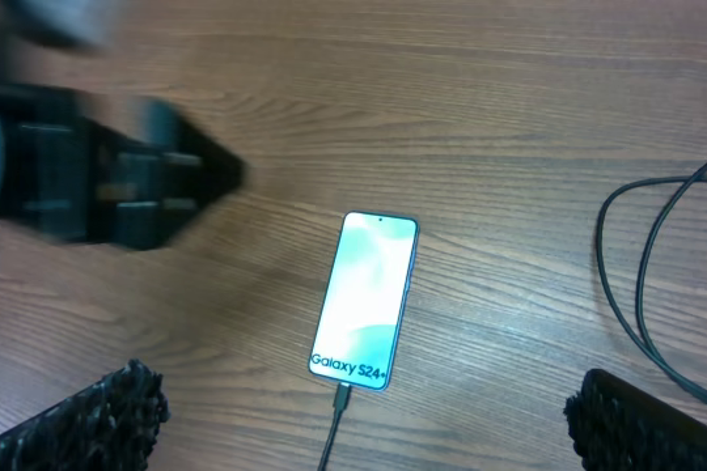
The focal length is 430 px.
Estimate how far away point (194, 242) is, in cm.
46.2
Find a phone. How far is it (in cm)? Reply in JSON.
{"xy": [354, 351], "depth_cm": 37.9}
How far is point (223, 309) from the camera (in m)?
0.429
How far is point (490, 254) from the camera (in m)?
0.386
